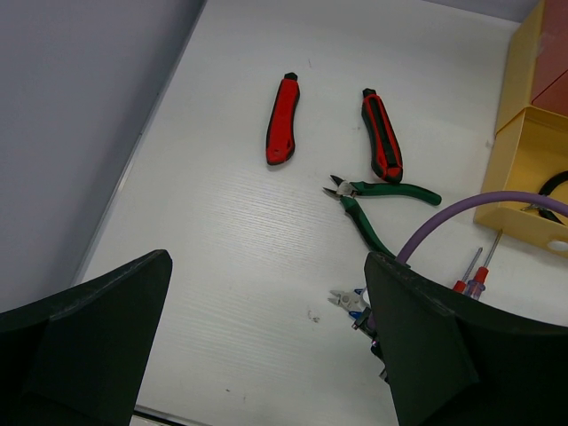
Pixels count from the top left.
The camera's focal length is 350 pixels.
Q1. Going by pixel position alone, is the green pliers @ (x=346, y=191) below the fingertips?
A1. no

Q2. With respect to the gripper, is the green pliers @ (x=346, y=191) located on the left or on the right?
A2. right

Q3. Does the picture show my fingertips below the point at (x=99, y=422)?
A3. no

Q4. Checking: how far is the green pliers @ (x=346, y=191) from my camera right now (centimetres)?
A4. 45.4

